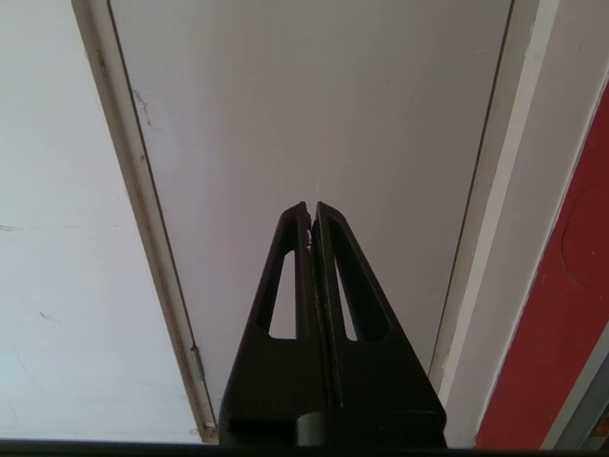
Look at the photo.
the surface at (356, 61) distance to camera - 56.4 centimeters
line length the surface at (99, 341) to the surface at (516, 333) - 80.4 centimeters
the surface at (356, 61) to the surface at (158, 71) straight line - 27.0 centimeters
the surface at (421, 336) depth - 86.6 centimeters
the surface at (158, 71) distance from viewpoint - 55.6 centimeters
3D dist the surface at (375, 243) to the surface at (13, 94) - 59.0 centimeters
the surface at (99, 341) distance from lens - 80.2 centimeters
